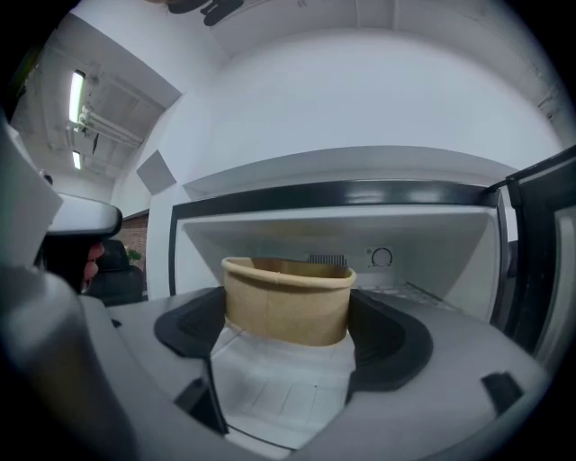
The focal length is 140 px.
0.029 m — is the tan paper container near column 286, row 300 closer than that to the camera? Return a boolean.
false
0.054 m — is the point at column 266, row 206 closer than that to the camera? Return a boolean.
false
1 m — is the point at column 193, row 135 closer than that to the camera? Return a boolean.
true
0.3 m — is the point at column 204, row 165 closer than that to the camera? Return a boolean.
false
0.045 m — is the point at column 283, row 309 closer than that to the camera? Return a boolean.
false
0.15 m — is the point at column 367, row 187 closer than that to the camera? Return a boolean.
true
